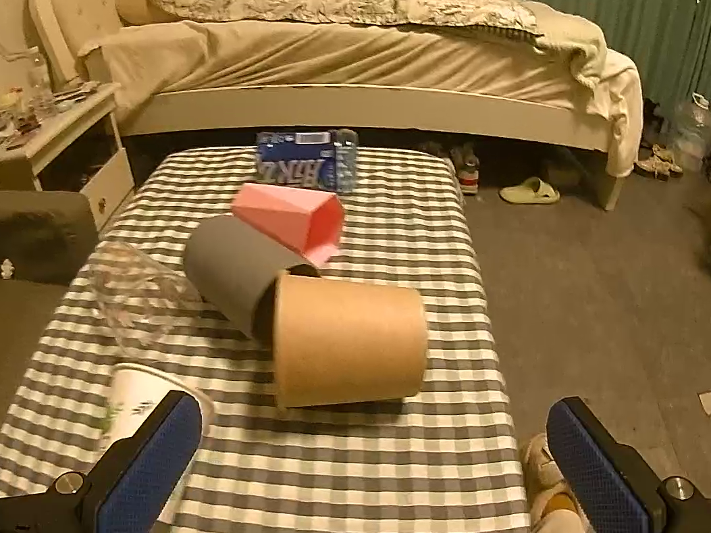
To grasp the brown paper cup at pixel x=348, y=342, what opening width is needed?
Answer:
8.9 cm
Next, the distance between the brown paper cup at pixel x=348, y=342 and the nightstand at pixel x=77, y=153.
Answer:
145.2 cm
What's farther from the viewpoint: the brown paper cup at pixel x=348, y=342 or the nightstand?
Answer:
the nightstand
